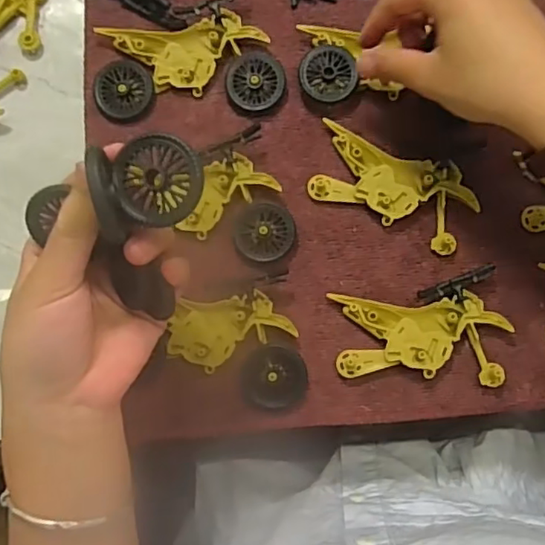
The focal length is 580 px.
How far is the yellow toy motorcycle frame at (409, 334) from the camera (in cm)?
34.5
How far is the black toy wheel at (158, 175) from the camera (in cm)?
23.5
